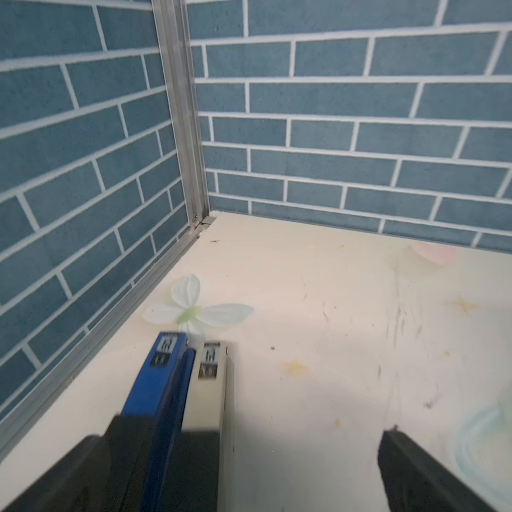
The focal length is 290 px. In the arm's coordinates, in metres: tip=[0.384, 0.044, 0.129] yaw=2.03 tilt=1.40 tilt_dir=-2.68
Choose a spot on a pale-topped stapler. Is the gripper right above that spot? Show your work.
Pale-topped stapler: at (211, 390)
Where the gripper would land: below the picture
Gap right in the picture ≈ -0.023 m
Gap up in the picture ≈ 0.064 m
Picture right, in the arm's axes = (cos(yaw), sin(yaw)) = (cos(2.03), sin(2.03)) = (-0.443, 0.896)
Picture up, in the arm's axes = (-sin(yaw), cos(yaw)) = (-0.896, -0.443)
Move = gap right × picture right + gap up × picture up = -0.023 × (-0.443, 0.896) + 0.064 × (-0.896, -0.443) = (-0.047, -0.049) m
Goal = tip + move = (0.384, 0.044) + (-0.047, -0.049) = (0.337, -0.005) m
Length of the move = √((-0.047)² + (-0.049)²) = 0.068 m
Lined up (within 0.02 m)? 0.068 ≥ 0.02, so no
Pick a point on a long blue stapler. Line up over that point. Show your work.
Long blue stapler: at (159, 390)
Where the gripper would land: below the picture
Gap right in the picture ≈ -0.058 m
Gap up in the picture ≈ 0.065 m
Picture right, in the arm's axes = (cos(yaw), sin(yaw)) = (cos(2.03), sin(2.03)) = (-0.443, 0.896)
Picture up, in the arm's axes = (-sin(yaw), cos(yaw)) = (-0.896, -0.443)
Move = gap right × picture right + gap up × picture up = -0.058 × (-0.443, 0.896) + 0.065 × (-0.896, -0.443) = (-0.033, -0.081) m
Goal = tip + move = (0.384, 0.044) + (-0.033, -0.081) = (0.351, -0.037) m
Length of the move = √((-0.033)² + (-0.081)²) = 0.087 m
Already lined up (within 0.02 m)? 0.087 ≥ 0.02, so no
